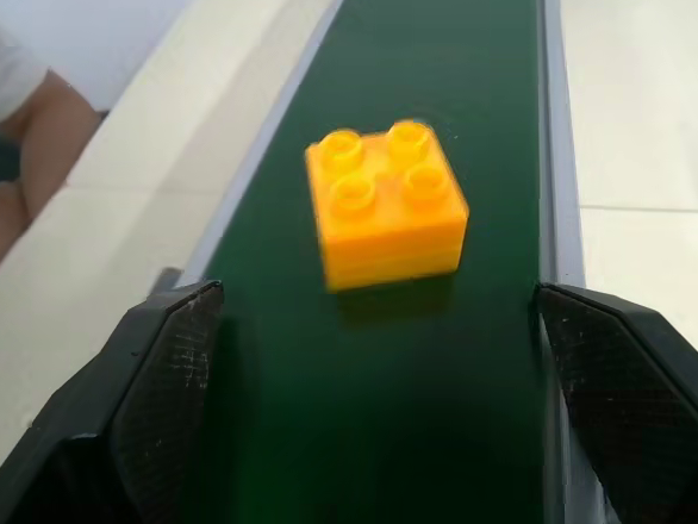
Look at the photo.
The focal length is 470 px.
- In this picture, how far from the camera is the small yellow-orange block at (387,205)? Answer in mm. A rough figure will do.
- approximately 99 mm
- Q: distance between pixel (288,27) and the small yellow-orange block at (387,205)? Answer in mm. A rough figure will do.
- approximately 297 mm
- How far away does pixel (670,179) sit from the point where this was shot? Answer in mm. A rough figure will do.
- approximately 224 mm
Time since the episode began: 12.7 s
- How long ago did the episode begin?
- 12.7 seconds ago
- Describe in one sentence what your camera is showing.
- A yellow-orange toy brick with four round studs rests on a dark green belt-like surface with grey edges, with black gripper fingers on either side of the view and part of a person at the upper left.
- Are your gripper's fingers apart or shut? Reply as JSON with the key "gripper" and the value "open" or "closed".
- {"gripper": "open"}
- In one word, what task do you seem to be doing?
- Grasping
